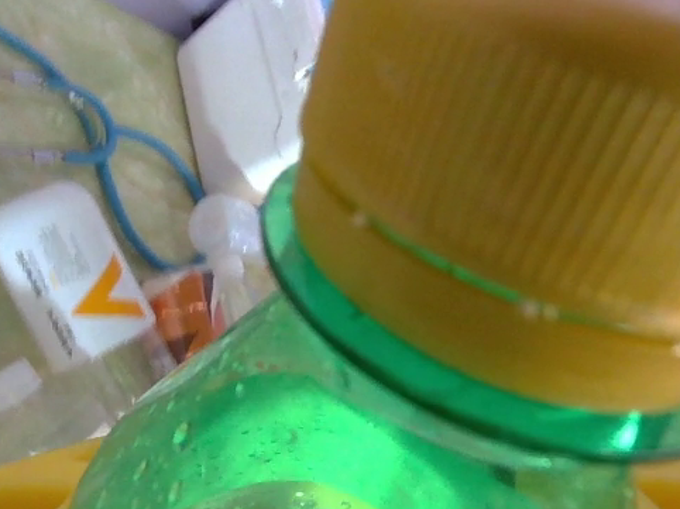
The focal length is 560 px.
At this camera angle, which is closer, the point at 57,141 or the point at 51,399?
the point at 51,399

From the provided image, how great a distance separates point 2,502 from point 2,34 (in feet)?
1.432

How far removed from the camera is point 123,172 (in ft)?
1.508

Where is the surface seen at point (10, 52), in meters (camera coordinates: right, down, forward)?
(-0.246, -0.151, 0.406)

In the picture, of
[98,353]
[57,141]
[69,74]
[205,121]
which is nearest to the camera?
[98,353]

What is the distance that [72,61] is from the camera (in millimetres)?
456

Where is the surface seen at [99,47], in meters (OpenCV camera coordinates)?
(-0.215, -0.185, 0.488)

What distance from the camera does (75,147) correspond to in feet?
1.401

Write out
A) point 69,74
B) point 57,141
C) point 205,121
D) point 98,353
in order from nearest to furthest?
point 98,353 → point 57,141 → point 69,74 → point 205,121

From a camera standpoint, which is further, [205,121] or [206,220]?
[205,121]

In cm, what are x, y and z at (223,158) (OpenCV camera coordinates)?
(-10.9, -9.0, 51.5)

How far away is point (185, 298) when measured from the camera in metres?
0.387

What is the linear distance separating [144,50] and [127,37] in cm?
2.0

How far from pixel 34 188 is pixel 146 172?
0.363 ft

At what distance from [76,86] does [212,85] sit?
0.134 m

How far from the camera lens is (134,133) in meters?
0.476

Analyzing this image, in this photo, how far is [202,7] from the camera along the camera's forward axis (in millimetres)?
590

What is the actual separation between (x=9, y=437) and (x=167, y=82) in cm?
36.7

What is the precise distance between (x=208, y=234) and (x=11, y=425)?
0.676ft

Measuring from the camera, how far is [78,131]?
43.3 centimetres

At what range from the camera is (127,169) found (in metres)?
0.464

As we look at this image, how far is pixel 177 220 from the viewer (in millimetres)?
493

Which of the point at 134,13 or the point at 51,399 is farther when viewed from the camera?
the point at 134,13
